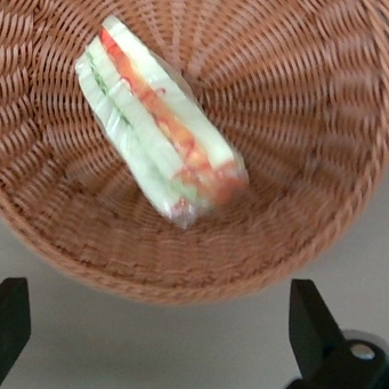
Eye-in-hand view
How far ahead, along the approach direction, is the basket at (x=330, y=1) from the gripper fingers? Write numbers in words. fifteen centimetres
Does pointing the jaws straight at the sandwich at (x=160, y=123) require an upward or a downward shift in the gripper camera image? up
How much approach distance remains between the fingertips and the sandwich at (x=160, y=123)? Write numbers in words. eight centimetres
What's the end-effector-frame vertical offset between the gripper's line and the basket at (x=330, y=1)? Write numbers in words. up by twelve centimetres
